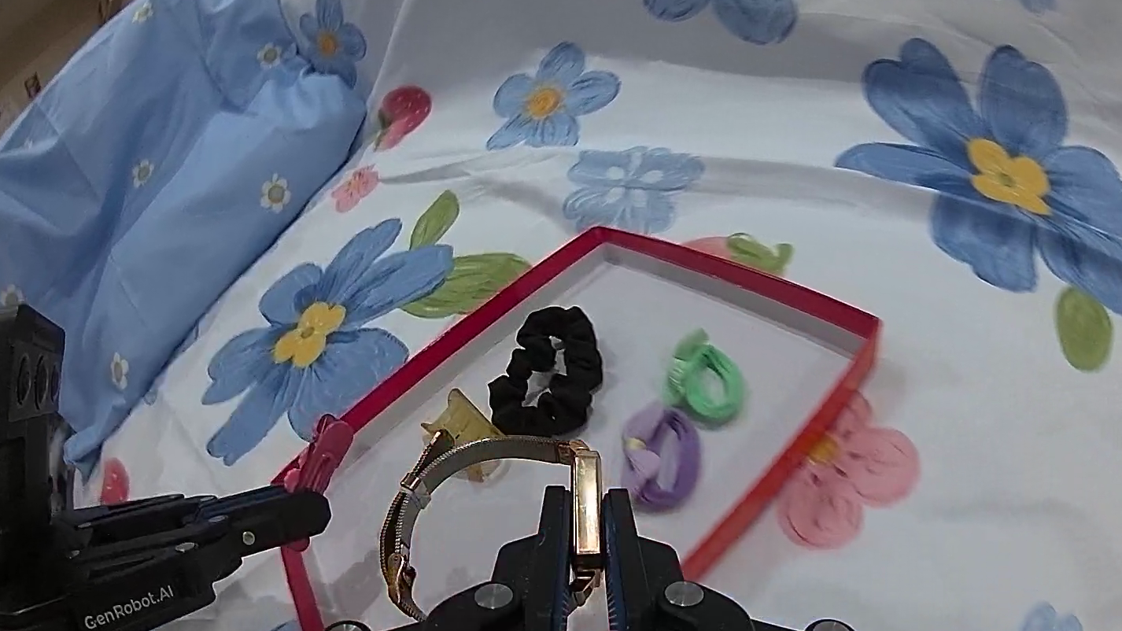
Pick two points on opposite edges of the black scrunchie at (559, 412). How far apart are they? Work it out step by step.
Actual span ≈ 5.3 cm
Opposite edges: (506, 372), (602, 372)
Span in the image = 602 - 506 = 96 px
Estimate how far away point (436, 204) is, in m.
0.45
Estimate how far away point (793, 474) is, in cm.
18.9
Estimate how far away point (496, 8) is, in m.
0.40
